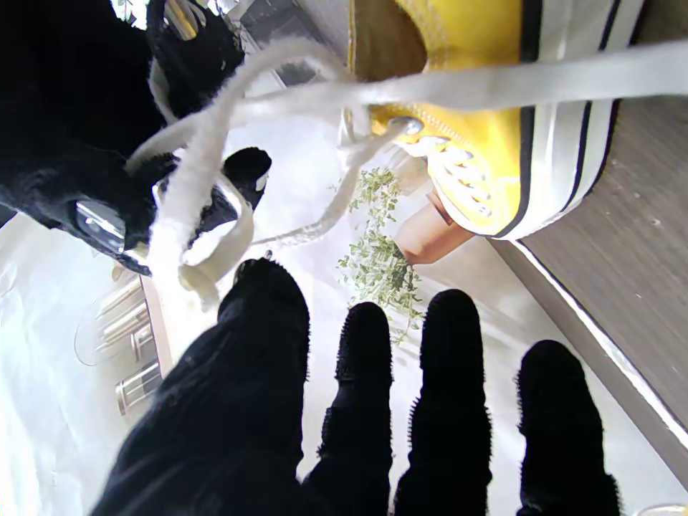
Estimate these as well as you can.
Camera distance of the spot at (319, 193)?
about 65.0 cm
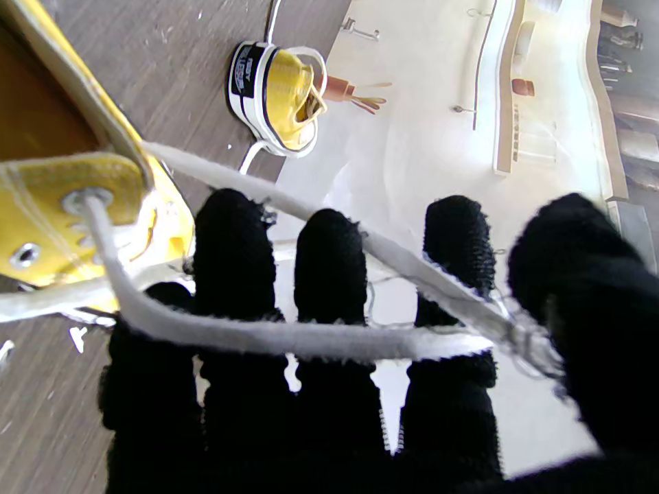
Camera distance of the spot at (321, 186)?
about 56.7 cm
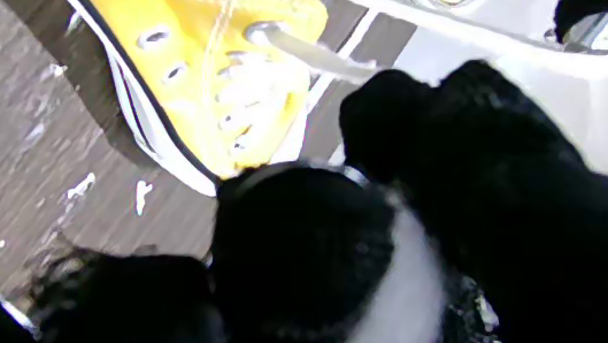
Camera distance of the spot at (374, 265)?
about 7.8 cm
